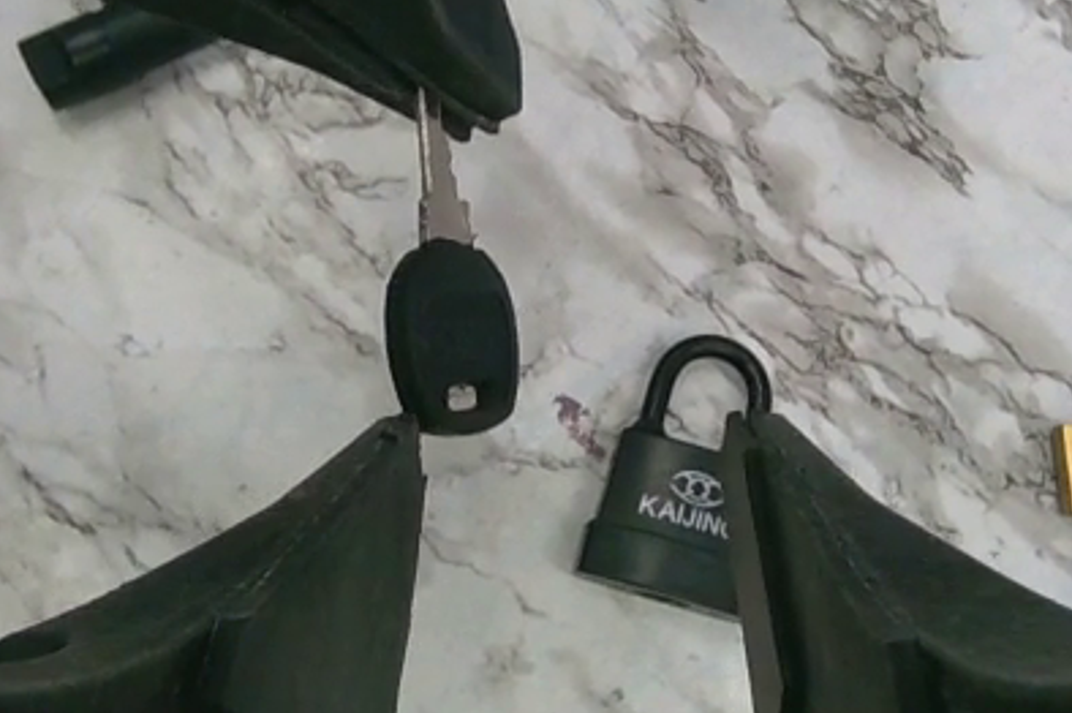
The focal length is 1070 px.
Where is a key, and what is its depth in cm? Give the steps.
Position in the image: (447, 300)
Edges: (433, 103), (459, 435)
Size in the image = sqrt((459 - 433)^2 + (435 - 103)^2) = 333 px
Physical size ≈ 5.0 cm
Depth = focal length * physical size / size in the image = 1070 * 5.0 / 333 = 16.1 cm
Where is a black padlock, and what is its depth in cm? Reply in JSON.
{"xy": [659, 532], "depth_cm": 32.5}
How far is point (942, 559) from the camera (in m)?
0.092
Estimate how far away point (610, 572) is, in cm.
31.8
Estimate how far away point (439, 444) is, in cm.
34.9
